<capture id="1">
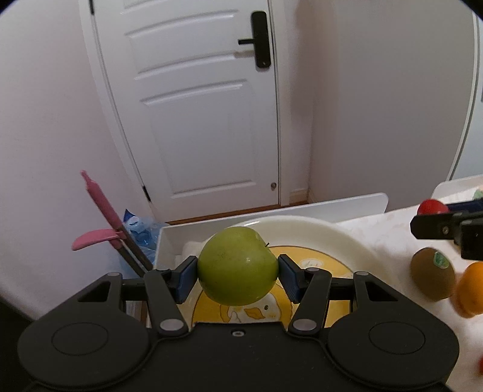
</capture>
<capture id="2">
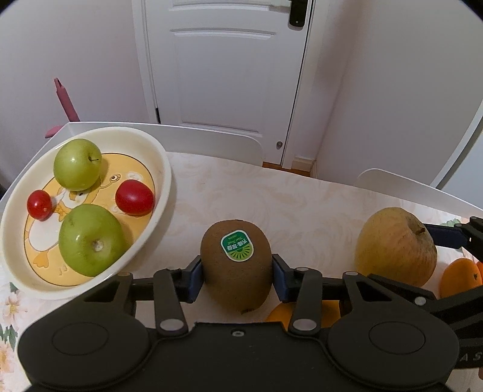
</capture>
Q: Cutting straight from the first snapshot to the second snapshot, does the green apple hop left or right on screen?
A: left
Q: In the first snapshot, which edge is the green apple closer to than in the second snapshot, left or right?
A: right
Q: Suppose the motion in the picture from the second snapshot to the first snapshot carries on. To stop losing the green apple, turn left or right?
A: right
